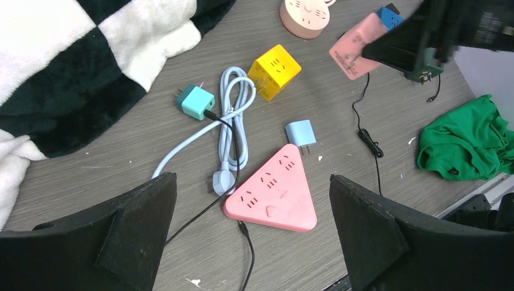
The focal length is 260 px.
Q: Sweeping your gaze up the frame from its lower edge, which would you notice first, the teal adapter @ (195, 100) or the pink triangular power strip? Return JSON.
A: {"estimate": "the pink triangular power strip"}
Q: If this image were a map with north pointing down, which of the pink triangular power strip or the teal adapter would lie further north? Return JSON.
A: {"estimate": "the pink triangular power strip"}
